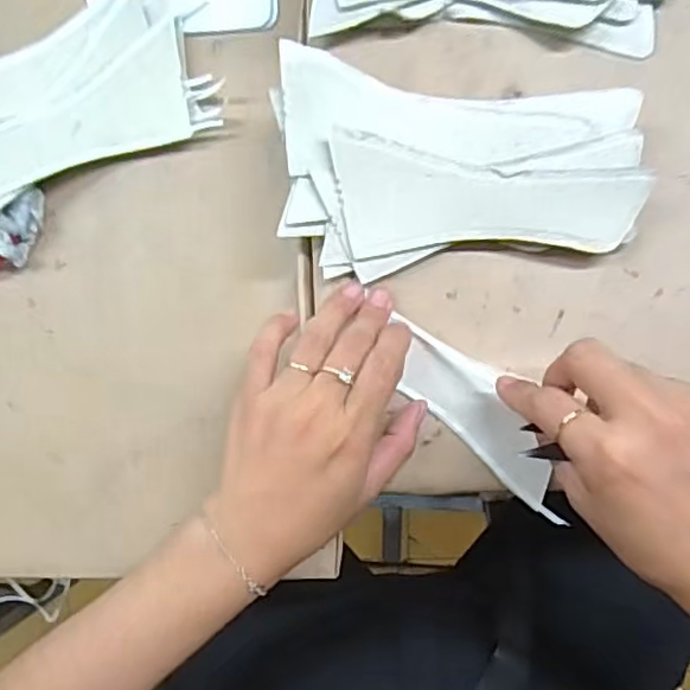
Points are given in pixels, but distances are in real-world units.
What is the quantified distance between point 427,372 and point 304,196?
0.366 ft

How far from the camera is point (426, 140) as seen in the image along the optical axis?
364mm

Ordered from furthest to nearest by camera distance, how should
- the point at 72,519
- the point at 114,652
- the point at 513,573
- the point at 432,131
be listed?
the point at 513,573 > the point at 72,519 > the point at 432,131 > the point at 114,652

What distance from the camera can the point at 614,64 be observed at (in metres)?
0.385

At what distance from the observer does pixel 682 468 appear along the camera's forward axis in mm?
279

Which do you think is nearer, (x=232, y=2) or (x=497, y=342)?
(x=497, y=342)

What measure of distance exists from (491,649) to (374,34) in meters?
0.344

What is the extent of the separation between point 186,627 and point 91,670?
0.158ft

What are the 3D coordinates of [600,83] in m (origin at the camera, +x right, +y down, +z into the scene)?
(0.130, -0.129, 0.386)

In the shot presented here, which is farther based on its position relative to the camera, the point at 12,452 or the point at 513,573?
the point at 513,573

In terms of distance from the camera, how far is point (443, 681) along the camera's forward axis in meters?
0.374

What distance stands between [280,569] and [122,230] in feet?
0.737

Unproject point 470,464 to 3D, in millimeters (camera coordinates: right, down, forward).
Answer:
(69, 67, 374)

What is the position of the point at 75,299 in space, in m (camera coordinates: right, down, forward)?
(-0.163, -0.024, 0.420)

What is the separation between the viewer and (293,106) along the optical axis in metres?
0.367

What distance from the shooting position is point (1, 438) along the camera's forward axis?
417mm

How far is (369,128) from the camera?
0.363 meters

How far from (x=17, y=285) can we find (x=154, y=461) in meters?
0.133

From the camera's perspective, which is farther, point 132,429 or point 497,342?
point 132,429

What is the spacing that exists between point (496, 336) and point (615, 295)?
6.6 centimetres

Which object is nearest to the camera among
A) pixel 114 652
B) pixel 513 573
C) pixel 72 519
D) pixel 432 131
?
pixel 114 652

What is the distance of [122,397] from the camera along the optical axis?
0.419 meters

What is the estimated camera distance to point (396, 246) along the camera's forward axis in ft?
1.222
